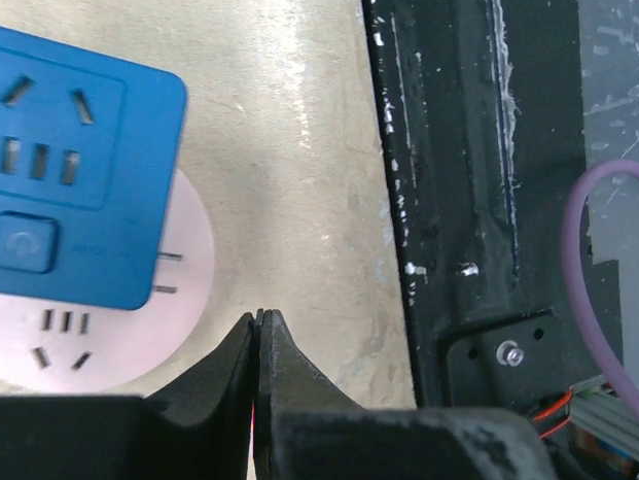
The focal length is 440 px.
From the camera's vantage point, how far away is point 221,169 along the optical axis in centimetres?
19.3

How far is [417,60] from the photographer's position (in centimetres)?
21.3

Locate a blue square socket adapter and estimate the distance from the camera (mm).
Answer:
[30,171], 94 mm

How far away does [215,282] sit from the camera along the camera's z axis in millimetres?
197

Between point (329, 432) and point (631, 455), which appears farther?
point (631, 455)

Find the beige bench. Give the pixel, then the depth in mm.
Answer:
(297,150), 203 mm

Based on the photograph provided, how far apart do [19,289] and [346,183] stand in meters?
0.146

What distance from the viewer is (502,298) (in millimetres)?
241

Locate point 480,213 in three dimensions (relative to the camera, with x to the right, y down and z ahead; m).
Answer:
(0.081, -0.013, 0.232)

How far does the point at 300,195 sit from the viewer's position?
0.673 ft

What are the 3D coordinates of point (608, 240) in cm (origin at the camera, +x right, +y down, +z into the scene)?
(15.9, 0.0, 25.5)

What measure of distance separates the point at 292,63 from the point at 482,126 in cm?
9.9

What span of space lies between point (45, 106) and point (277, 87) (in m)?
0.118

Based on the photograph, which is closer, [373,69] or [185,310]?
[185,310]

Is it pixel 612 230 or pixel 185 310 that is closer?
pixel 185 310

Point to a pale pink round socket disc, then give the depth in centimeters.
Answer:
(111, 347), 16.0 centimeters

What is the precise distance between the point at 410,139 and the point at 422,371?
11.8 centimetres

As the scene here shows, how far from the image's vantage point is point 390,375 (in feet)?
0.756

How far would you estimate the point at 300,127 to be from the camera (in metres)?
0.202

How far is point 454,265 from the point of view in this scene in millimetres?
231
